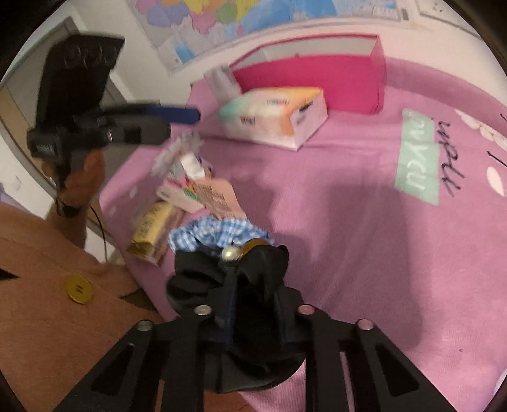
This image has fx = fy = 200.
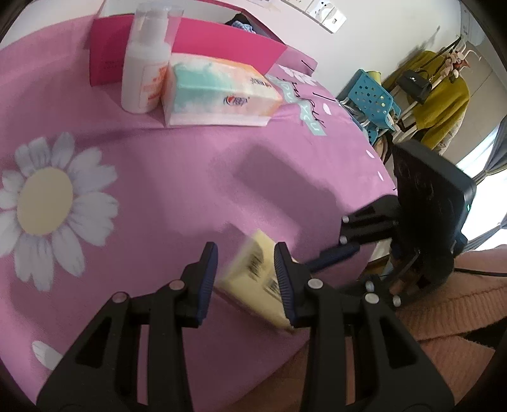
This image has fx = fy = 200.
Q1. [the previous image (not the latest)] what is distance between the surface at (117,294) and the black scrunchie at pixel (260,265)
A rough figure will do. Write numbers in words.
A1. Seventeen centimetres

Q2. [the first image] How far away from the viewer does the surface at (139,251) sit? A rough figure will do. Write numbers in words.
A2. Nineteen centimetres

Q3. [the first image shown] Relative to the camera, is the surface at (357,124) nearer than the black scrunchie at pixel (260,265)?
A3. Nope

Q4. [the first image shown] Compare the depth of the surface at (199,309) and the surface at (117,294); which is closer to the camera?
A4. The surface at (199,309)

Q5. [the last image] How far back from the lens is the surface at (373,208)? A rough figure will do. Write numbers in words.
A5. Seventeen centimetres

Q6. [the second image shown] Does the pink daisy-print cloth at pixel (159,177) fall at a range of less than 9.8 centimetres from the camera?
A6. Nope

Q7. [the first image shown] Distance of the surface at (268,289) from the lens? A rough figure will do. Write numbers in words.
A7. Ten centimetres

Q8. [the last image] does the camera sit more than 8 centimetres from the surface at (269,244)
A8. Yep

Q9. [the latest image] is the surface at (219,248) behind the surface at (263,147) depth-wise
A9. Nope

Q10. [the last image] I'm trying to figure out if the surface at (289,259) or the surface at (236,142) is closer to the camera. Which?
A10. The surface at (289,259)

